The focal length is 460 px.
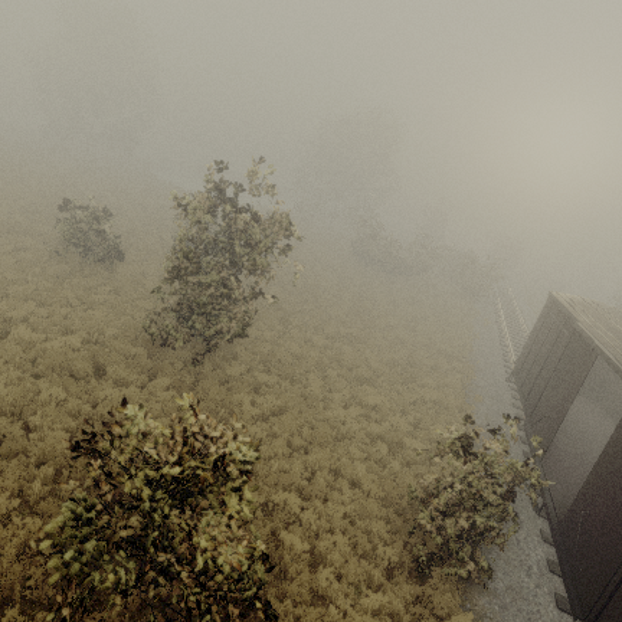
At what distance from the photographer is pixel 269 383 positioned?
15.7 m

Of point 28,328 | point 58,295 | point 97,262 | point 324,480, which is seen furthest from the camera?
point 97,262

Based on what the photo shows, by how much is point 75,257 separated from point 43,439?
1222cm

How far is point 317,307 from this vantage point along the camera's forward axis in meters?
25.4

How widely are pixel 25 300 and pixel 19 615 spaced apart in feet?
37.8

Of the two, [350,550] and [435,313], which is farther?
[435,313]

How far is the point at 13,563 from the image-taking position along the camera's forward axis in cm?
727

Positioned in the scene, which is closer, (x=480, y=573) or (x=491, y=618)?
(x=491, y=618)

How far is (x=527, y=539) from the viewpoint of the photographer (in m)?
12.1

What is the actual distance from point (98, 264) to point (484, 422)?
17.4 meters

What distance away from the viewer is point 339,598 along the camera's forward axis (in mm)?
9130

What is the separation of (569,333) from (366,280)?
20599mm

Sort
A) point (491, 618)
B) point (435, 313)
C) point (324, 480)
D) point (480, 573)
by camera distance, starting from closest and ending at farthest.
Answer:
point (491, 618) < point (480, 573) < point (324, 480) < point (435, 313)

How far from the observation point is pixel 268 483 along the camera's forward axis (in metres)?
11.0

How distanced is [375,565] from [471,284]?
109 feet

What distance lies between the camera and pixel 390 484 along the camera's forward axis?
480 inches

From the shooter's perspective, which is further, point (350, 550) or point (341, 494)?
point (341, 494)

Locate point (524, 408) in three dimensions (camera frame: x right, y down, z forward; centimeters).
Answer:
(716, 323, 1654)
